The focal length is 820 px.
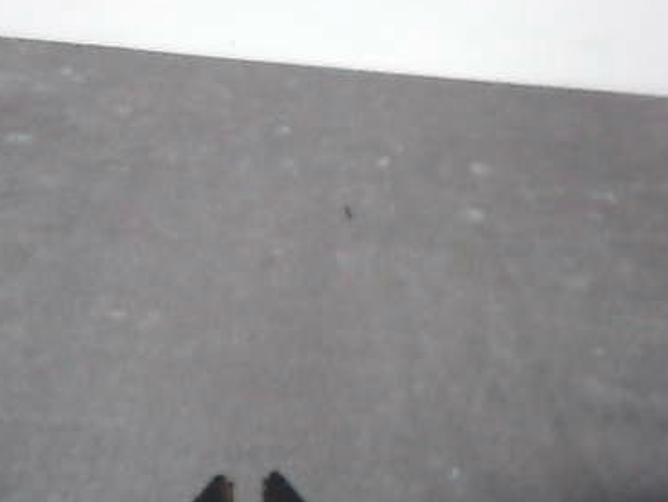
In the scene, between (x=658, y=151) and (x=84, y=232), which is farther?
(x=658, y=151)

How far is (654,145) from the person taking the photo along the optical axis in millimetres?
643

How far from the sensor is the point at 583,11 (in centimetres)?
71.4

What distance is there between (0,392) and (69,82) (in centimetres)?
36.7

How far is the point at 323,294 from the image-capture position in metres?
0.400

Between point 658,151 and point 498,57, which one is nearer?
point 658,151

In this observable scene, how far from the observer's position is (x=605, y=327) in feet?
1.347

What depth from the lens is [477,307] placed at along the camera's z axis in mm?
410

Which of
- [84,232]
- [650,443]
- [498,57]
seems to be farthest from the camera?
[498,57]

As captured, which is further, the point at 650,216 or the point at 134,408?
the point at 650,216

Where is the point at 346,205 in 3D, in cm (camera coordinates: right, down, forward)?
(0.7, -2.7, 49.0)

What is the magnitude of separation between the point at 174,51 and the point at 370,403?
0.459 metres

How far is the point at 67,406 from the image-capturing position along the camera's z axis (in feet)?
0.996

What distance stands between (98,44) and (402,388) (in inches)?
18.66

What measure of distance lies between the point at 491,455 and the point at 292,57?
0.472 metres

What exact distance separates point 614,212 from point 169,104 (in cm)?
31.1

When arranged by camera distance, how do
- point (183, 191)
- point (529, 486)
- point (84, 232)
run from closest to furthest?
point (529, 486) < point (84, 232) < point (183, 191)

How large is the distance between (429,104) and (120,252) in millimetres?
338

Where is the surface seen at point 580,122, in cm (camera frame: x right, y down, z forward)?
(18.9, -9.9, 66.9)

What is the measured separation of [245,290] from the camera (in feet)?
1.291

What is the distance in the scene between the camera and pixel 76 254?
0.400 metres

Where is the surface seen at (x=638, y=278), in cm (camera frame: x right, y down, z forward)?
(16.1, 1.5, 45.9)

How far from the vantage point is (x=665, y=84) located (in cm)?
75.3
